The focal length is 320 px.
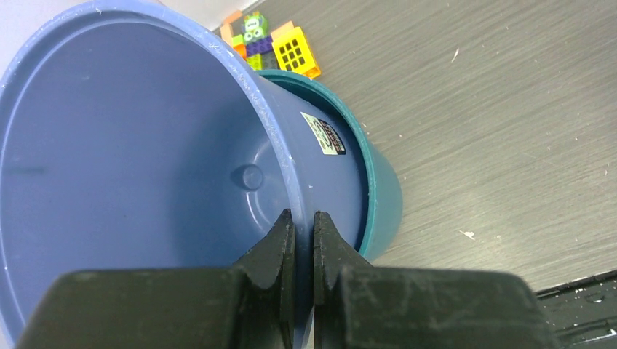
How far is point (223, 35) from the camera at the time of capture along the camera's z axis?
27.45 inches

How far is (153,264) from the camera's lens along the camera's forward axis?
25.2 cm

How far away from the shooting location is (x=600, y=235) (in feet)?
1.35

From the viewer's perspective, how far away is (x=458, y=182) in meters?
0.49

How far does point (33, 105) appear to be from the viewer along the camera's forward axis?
19.8 cm

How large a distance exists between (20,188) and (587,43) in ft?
2.21

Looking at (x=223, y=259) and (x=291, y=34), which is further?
(x=291, y=34)

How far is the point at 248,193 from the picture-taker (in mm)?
295

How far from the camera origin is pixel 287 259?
87 mm

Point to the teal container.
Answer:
(383, 198)

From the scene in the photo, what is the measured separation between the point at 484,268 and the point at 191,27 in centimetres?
48.7

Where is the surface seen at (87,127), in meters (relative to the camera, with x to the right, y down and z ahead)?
(-0.157, -0.035, 0.222)

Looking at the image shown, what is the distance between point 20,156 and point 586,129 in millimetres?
625

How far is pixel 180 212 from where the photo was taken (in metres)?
0.27

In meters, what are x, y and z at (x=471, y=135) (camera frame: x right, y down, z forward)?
(0.255, -0.064, 0.490)

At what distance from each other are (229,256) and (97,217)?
108 millimetres

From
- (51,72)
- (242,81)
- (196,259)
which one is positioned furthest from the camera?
(196,259)
